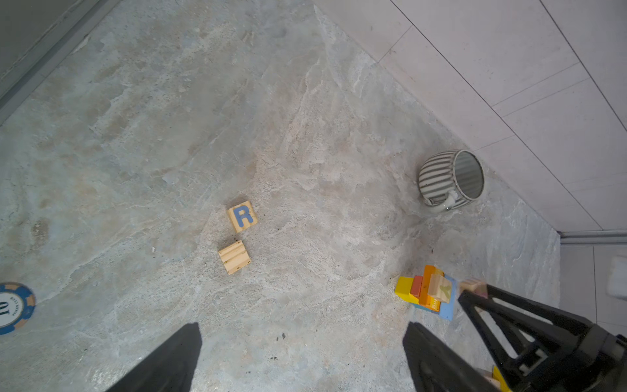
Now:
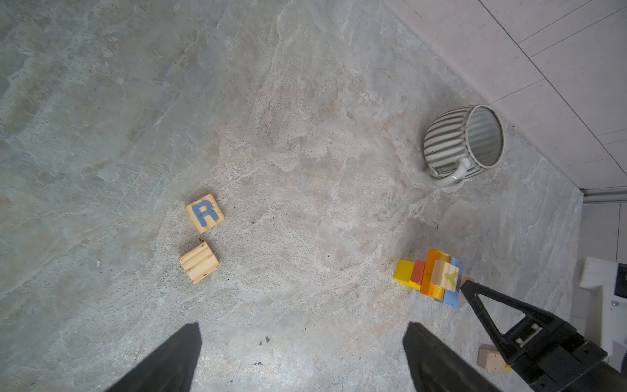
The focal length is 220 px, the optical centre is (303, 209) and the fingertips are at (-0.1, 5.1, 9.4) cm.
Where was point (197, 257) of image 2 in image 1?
[233, 252]
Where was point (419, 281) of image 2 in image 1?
[417, 294]
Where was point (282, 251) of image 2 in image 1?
[300, 257]
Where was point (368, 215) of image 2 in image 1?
[372, 233]
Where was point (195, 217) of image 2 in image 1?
[235, 218]
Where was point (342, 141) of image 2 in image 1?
[352, 170]
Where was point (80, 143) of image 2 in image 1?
[153, 152]
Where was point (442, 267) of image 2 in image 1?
[438, 280]
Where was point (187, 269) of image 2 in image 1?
[225, 261]
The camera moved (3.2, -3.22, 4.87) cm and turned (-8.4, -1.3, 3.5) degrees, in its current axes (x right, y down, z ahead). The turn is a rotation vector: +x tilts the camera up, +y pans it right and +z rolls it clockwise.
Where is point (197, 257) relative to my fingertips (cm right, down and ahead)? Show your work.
Match in image 1: (233, 252)
Lens distortion: small
Corrected for the turn = (233, 252) rotated by (8.4, 1.3, -3.5) degrees = (241, 223)
Parallax in x = 241 - 197 = 44 px
Pixels from centre = 241 - 303 = -62 px
Depth = (focal length · move right - pixels from centre · move ahead) / parallax = (220 · 3.2 - (-62) · 4.87) / 44 = (704 - (-301.94)) / 44 = 1005.94 / 44 = 22.9 cm
Right of the camera ≈ -11.0 cm
Down from the camera ≈ 4.7 cm
Offset = (right, down, depth) - fingertips = (-11.0, 4.7, 22.9) - (-0.1, 5.1, 9.4) = (-10.9, -0.4, 13.5) cm
Would closing now pinch that exact spot? no
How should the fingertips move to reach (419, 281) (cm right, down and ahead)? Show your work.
Match in image 1: (417, 294)
Lens distortion: small, but non-square pixels can throw off triangulation
Depth ≈ 30.1 cm
Right of the camera ≈ 16.0 cm
Down from the camera ≈ 9.3 cm
Offset = (right, down, depth) - fingertips = (16.0, 9.3, 30.1) - (-0.1, 5.1, 9.4) = (16.1, 4.2, 20.7) cm
Would closing now pinch that exact spot? no
